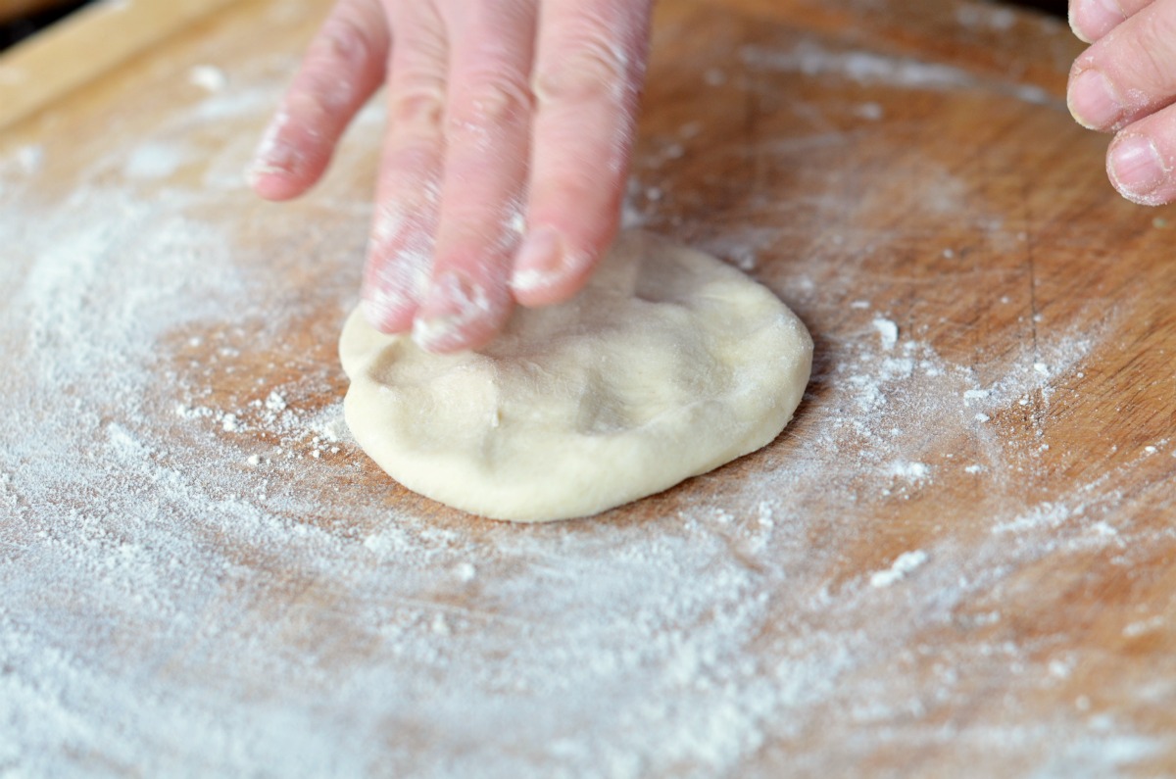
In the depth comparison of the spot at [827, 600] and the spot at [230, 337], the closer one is the spot at [827, 600].
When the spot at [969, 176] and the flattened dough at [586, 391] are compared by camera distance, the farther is the spot at [969, 176].
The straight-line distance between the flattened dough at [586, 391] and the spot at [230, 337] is 0.084 m.
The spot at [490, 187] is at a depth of 0.306 m.
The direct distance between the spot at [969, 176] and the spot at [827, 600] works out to 0.130 m.
